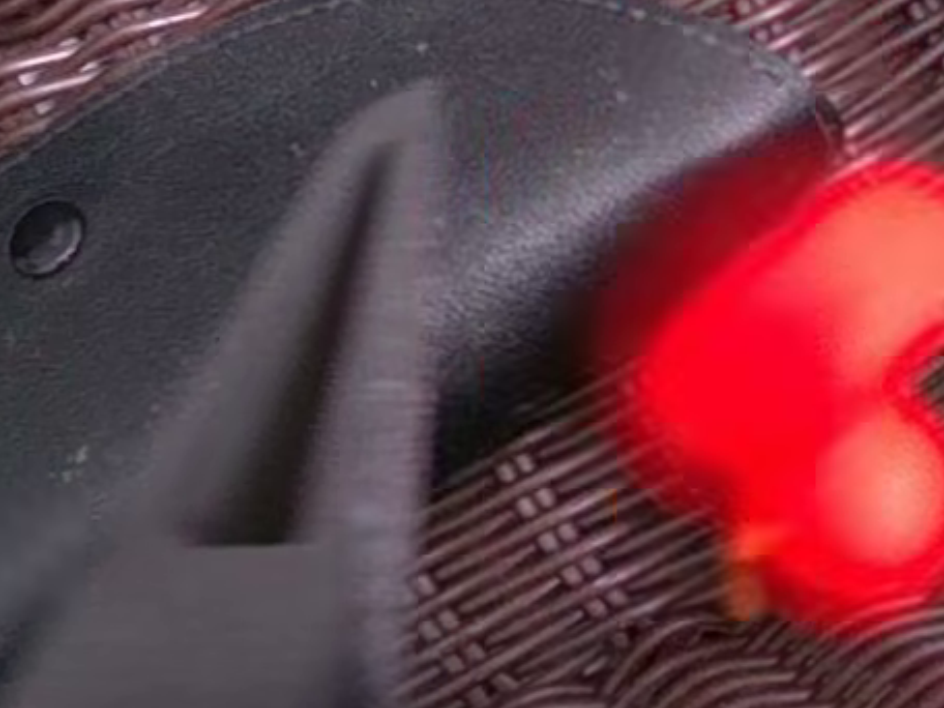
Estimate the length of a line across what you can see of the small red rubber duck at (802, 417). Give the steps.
Real span ≈ 5.9 cm
Opposite edges: (762, 603), (858, 162)
Span in pixels = √((858 - 762)² + (603 - 162)²) = 451 px
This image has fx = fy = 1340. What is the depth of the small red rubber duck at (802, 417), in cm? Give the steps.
Depth = focal length · real span / span in pixels = 1340 · 5.9 / 451 = 17.5 cm
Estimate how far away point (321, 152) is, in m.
0.161
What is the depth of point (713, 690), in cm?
17.2
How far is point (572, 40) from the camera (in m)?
0.166
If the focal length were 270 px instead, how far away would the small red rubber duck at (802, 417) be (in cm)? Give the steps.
Depth = focal length · real span / span in pixels = 270 · 5.9 / 451 = 3.5 cm
